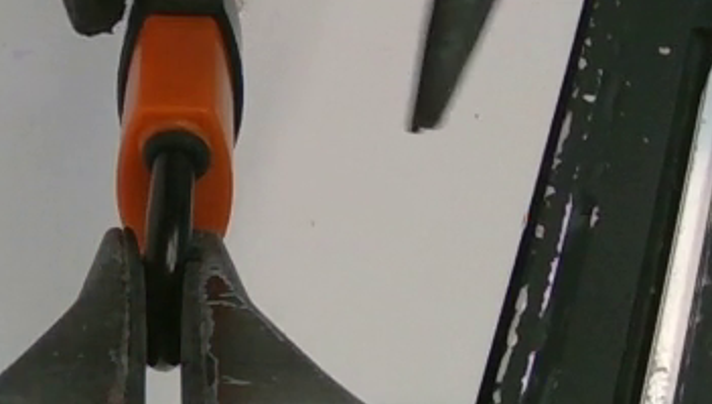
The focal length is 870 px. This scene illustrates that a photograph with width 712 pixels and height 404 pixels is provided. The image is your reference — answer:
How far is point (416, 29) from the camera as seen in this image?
414 mm

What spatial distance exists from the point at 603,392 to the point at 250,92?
0.192 metres

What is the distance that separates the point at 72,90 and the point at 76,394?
36.2 cm

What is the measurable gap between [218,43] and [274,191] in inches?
9.48

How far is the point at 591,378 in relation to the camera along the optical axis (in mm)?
347

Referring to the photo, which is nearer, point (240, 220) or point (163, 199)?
point (163, 199)

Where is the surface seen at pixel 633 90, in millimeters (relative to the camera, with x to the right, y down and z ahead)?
(113, -48, 392)

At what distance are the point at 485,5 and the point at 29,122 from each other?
33.4 cm

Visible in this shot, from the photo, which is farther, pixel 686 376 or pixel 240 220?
pixel 240 220

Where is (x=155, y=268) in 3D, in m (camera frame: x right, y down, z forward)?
(-0.028, 0.009, 0.120)

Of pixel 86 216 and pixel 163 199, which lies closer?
pixel 163 199

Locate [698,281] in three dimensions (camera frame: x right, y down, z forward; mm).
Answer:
(124, 28, 359)

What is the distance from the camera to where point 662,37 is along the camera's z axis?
1.317 feet

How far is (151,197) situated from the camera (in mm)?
131

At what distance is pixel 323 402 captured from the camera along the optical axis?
7.9cm

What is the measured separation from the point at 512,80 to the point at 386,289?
0.362 feet

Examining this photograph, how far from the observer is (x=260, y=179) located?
38.8cm

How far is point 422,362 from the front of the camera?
1.164 feet

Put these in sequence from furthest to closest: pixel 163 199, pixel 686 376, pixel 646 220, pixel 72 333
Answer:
pixel 646 220, pixel 686 376, pixel 163 199, pixel 72 333

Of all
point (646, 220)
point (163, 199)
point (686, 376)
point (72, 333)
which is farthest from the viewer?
point (646, 220)

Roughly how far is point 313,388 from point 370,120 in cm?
31.8

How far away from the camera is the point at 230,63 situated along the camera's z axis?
0.149m

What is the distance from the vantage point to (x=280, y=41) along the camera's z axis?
0.416 metres
